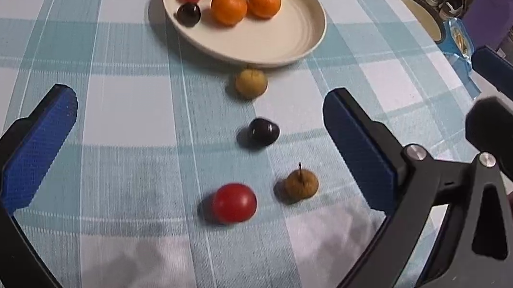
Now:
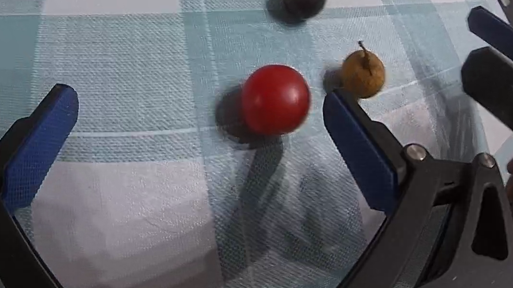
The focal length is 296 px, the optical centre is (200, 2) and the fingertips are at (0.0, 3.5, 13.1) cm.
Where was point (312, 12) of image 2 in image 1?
[269, 142]
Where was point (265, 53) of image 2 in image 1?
[233, 172]
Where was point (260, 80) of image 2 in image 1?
[224, 192]
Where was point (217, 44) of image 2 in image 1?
[200, 166]
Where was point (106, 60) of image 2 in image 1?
[128, 176]
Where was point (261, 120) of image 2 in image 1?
[224, 217]
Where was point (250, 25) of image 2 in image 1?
[223, 152]
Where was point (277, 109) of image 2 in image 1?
[234, 211]
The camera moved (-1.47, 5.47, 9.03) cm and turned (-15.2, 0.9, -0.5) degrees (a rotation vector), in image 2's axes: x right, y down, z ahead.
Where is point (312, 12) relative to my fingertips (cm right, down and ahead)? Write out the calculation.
Same point in image 1: (269, 142)
Lens distortion: large, but it has little effect on this depth
Without the rotation = (269, 142) rotated by (15.2, -0.9, 0.5) degrees = (258, 55)
Disparity in x = 258 - 312 = -54 px
Pixels from centre = 258 - 200 = 58 px
Depth = (focal length * move right - pixels from centre * move ahead) / disparity = (296 * (-1.47) - 58 * 9.03) / (-54) = (-435.12 - 523.74) / (-54) = -958.86 / (-54) = 17.8 cm
Right of the camera ≈ 7.2 cm
Down from the camera ≈ 0.7 cm
From the fingertips = (right, down, depth) - fingertips = (7.2, 0.7, 17.8) - (0.0, 3.5, 13.1) = (7.2, -2.8, 4.7) cm
Is that point where the fingertips would close? no
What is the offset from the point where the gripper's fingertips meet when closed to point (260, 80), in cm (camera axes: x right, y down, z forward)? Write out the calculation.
Same point in image 1: (224, 192)
Lens distortion: large, but it has little effect on this depth
Without the rotation = (224, 192) rotated by (15.2, -0.9, 0.5) degrees = (216, 95)
Disparity in x = 216 - 260 = -44 px
Pixels from centre = 216 - 200 = 16 px
Depth = (focal length * move right - pixels from centre * move ahead) / disparity = (296 * (-1.47) - 16 * 9.03) / (-44) = (-435.12 - 144.48) / (-44) = -579.6 / (-44) = 13.2 cm
Right of the camera ≈ 2.8 cm
Down from the camera ≈ 3.7 cm
From the fingertips = (right, down, depth) - fingertips = (2.8, 3.7, 13.2) - (0.0, 3.5, 13.1) = (2.8, 0.2, 0.1) cm
Is that point where the fingertips would close? maybe
